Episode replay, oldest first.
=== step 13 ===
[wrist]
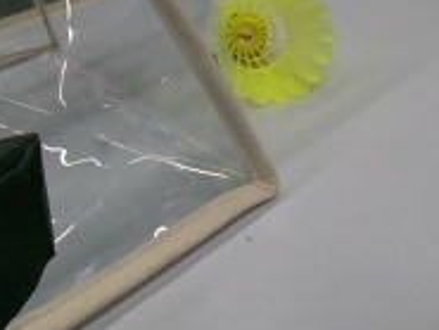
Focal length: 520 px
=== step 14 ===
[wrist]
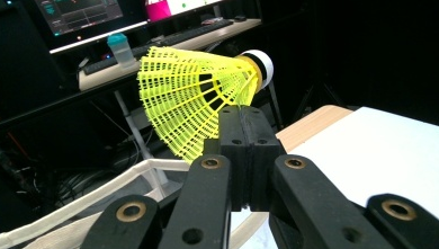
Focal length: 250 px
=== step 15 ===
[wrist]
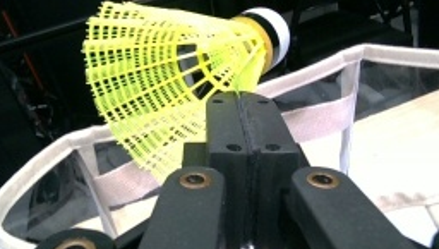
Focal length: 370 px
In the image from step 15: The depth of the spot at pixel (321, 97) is 25.8 centimeters.
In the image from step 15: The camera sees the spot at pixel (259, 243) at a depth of 8.9 centimeters.
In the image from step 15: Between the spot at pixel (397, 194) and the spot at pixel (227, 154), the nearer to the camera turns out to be the spot at pixel (227, 154).
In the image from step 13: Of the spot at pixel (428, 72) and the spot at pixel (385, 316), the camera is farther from the spot at pixel (428, 72).
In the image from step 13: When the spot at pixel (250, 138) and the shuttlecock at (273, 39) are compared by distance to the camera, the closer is the spot at pixel (250, 138).
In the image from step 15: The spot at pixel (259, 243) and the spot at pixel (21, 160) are 158.8 centimeters apart.
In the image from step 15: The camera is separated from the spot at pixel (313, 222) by 6.6 centimeters.
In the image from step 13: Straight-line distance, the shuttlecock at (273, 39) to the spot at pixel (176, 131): 7.2 centimeters.
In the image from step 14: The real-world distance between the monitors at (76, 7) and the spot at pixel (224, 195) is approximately 156.7 centimeters.
